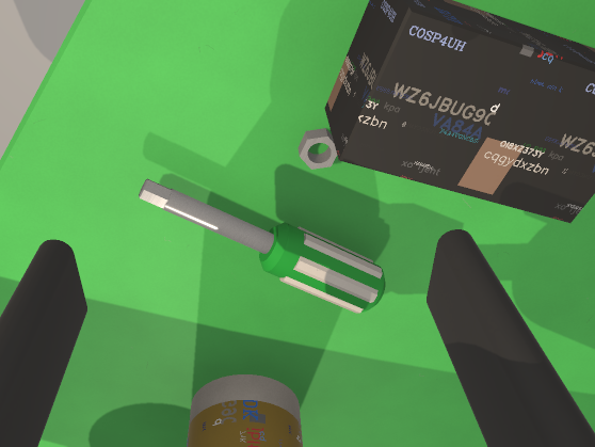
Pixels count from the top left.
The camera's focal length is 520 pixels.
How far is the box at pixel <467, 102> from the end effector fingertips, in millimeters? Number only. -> 77
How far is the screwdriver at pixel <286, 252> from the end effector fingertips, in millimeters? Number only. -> 79
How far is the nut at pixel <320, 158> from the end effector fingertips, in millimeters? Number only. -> 84
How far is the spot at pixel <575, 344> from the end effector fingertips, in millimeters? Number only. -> 217
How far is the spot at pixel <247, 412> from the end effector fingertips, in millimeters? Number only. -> 158
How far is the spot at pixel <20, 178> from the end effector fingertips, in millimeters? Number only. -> 126
